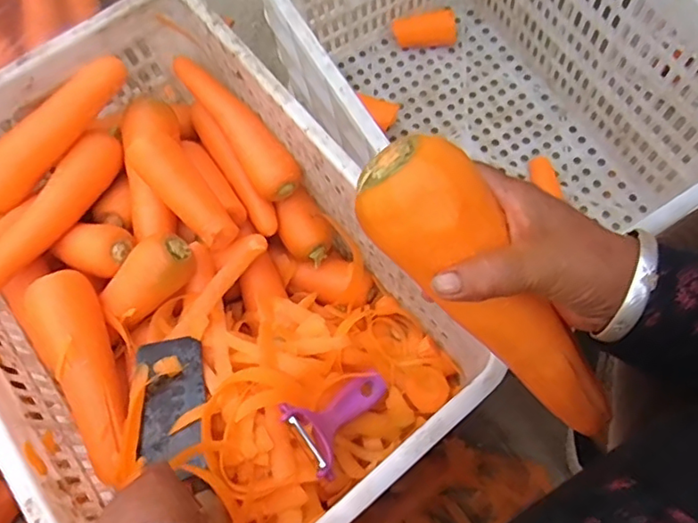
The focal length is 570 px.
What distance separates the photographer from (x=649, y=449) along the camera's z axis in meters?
0.24

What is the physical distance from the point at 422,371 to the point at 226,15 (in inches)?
24.36

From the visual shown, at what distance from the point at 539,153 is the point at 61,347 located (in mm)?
608

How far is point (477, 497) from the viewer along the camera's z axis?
64.4 centimetres

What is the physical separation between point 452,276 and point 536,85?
1.997 ft

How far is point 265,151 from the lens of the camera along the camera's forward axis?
59.5 cm

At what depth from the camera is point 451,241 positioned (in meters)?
0.26

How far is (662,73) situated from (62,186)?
2.039ft

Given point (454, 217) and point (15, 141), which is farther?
point (15, 141)

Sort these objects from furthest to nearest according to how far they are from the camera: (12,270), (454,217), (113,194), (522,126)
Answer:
(522,126), (113,194), (12,270), (454,217)

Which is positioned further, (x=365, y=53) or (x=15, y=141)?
(x=365, y=53)

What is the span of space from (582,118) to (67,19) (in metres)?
0.69

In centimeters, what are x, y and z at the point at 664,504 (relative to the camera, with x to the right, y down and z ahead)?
(11.7, 8.9, 21.2)

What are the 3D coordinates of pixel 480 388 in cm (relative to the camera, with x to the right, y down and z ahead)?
(9.9, 9.3, 42.4)

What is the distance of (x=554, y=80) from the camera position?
0.76 m

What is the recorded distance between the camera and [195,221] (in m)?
0.56

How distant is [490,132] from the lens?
0.77 metres

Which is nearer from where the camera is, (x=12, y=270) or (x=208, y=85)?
(x=12, y=270)

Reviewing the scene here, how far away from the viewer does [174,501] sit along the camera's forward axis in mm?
396

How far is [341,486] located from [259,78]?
0.37m

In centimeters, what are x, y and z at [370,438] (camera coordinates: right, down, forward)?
(2.2, 16.8, 55.4)

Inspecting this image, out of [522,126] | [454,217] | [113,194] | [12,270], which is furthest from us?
[522,126]

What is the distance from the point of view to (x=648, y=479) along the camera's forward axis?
22.5 centimetres
